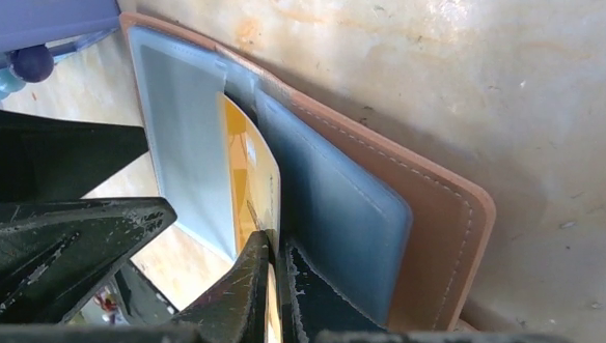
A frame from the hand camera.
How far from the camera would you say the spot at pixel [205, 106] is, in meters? 0.159 meters
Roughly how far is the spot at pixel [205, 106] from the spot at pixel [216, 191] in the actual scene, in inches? 1.4 inches
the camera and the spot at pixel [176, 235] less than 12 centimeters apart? no
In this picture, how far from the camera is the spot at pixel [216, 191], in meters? 0.178 meters
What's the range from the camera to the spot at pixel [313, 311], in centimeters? 8.1 centimeters
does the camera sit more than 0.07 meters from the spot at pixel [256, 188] yes
